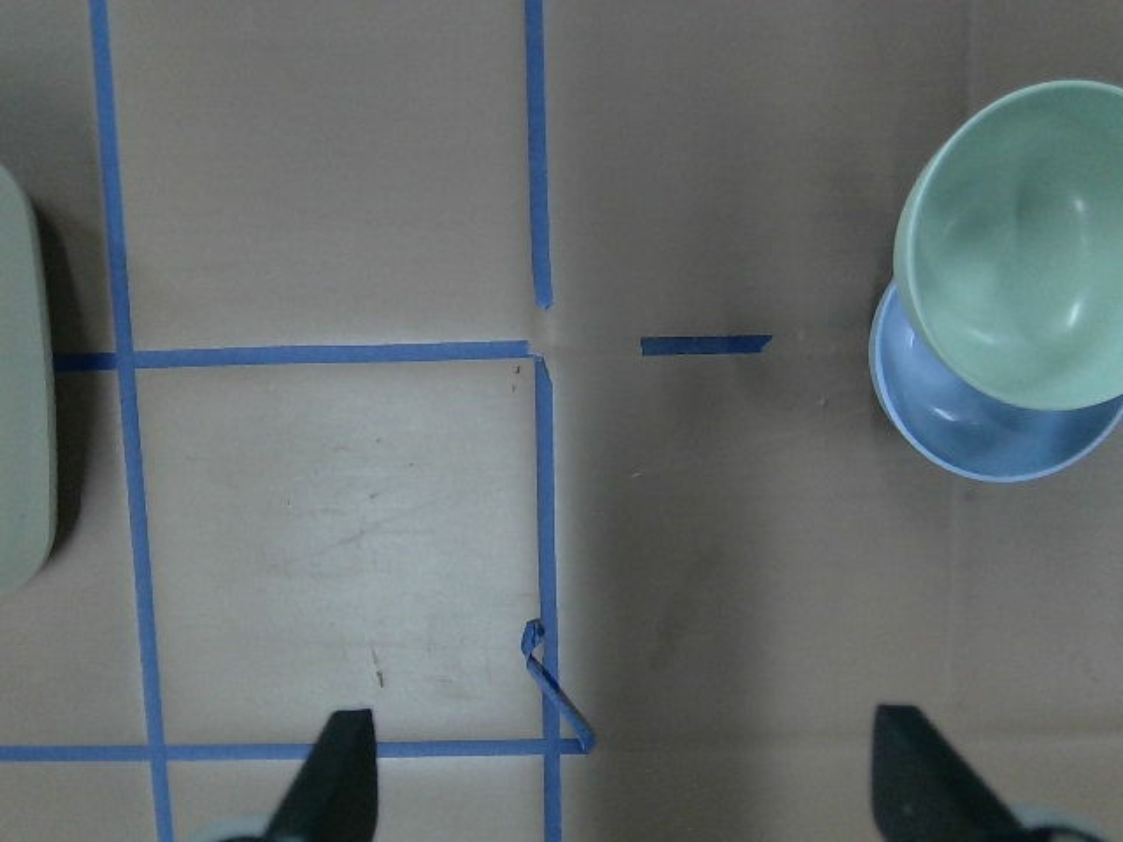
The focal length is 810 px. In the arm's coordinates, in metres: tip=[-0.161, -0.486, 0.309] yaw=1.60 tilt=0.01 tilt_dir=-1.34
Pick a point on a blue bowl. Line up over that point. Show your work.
Blue bowl: at (988, 439)
Going straight down, the gripper lands at: (595, 465)
Offset right in the picture ~ 0.211 m
Offset up in the picture ~ 0.017 m
Picture right, in the arm's axes = (cos(yaw), sin(yaw)) = (cos(1.60), sin(1.60)) = (-0.029, 1.000)
Picture up, in the arm's axes = (-sin(yaw), cos(yaw)) = (-1.000, -0.029)
Move = offset right * picture right + offset up * picture up = 0.211 * (-0.029, 1.000) + 0.017 * (-1.000, -0.029) = (-0.023, 0.211) m
Goal = tip + move = (-0.161, -0.486) + (-0.023, 0.211) = (-0.184, -0.275) m
Length of the move = sqrt((-0.023)**2 + 0.211**2) = 0.212 m
Lined up already (within 0.02 m)? 0.212 >= 0.02, so no
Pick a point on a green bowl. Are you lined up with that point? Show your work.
Green bowl: at (1008, 249)
Going straight down, the gripper lands at: (595, 465)
Offset right in the picture ~ 0.201 m
Offset up in the picture ~ 0.114 m
Picture right, in the arm's axes = (cos(yaw), sin(yaw)) = (cos(1.60), sin(1.60)) = (-0.029, 1.000)
Picture up, in the arm's axes = (-sin(yaw), cos(yaw)) = (-1.000, -0.029)
Move = offset right * picture right + offset up * picture up = 0.201 * (-0.029, 1.000) + 0.114 * (-1.000, -0.029) = (-0.120, 0.198) m
Goal = tip + move = (-0.161, -0.486) + (-0.120, 0.198) = (-0.281, -0.288) m
Length of the move = sqrt((-0.120)**2 + 0.198**2) = 0.232 m
Lined up (within 0.02 m)? 0.232 >= 0.02, so no
